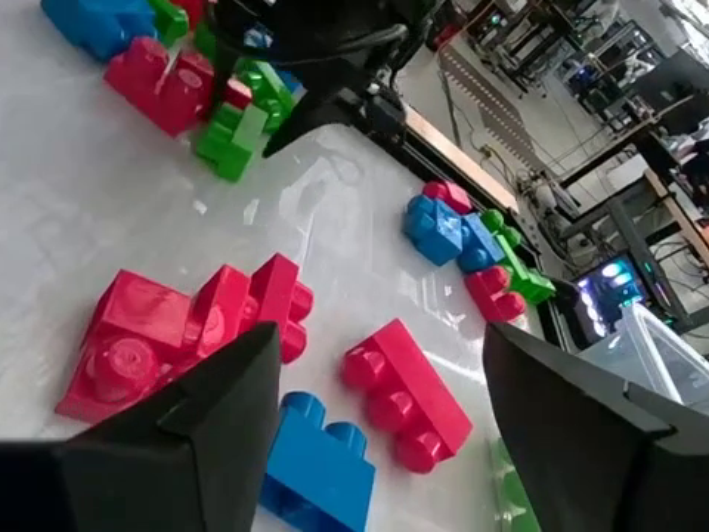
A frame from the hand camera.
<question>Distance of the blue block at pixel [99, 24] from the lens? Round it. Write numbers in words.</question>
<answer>thirty-three centimetres</answer>
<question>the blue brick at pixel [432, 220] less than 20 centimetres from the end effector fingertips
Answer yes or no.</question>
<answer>no</answer>
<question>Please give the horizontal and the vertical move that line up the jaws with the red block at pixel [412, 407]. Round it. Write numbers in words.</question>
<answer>right by four centimetres, down by fourteen centimetres</answer>
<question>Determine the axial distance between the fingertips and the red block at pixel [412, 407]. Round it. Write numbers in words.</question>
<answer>seventeen centimetres</answer>
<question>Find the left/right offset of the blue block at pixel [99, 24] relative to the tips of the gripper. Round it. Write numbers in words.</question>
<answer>left by eighteen centimetres</answer>
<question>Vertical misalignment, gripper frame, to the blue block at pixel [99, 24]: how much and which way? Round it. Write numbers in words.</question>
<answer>up by ten centimetres</answer>
